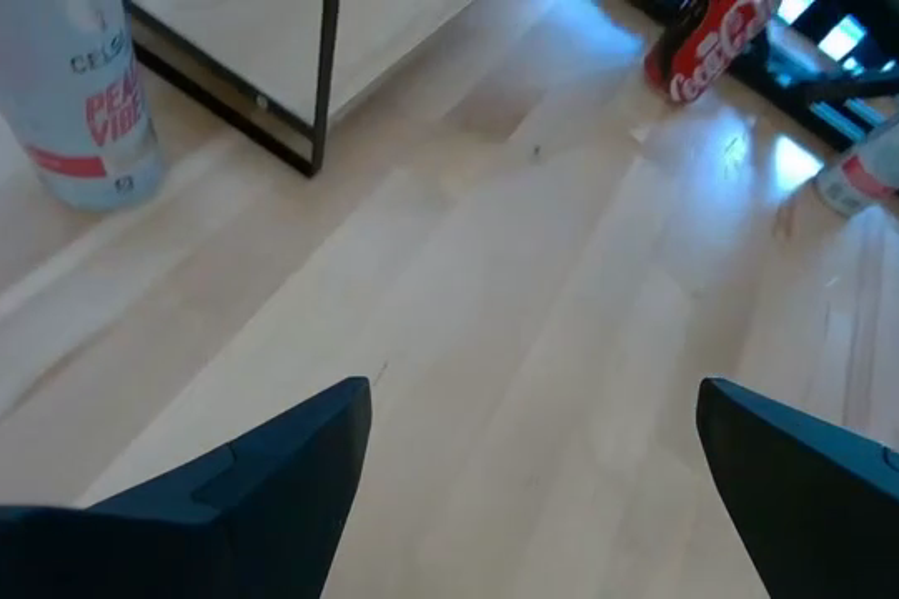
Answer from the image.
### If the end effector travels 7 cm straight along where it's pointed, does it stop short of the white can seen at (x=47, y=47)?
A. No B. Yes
B

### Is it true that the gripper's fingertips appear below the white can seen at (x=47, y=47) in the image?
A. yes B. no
A

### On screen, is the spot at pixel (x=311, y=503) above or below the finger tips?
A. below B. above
A

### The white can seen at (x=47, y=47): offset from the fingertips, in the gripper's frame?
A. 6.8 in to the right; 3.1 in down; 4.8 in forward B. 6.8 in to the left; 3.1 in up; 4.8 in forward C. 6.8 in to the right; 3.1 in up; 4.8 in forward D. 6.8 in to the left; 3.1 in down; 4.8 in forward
B

